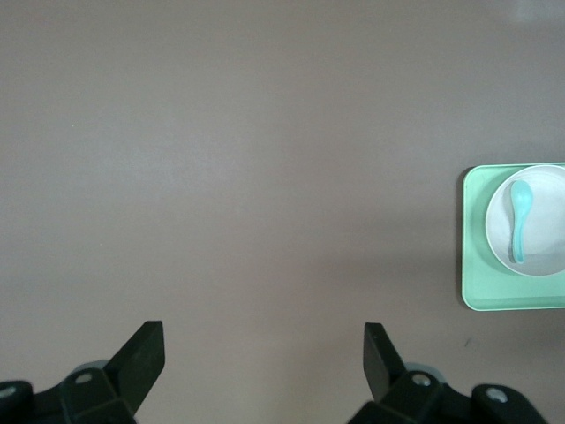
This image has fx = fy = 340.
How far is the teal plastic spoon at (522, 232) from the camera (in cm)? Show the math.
Real size ≈ 14.5 cm
Endpoints: (522, 180), (522, 262)
Size in the image = 262 − 180 = 82 px
Depth = focal length × real size ÷ size in the image = 340 × 14.5 ÷ 82 = 60.1 cm
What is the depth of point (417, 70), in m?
0.59
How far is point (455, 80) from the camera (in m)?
0.59
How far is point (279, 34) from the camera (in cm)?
58.4
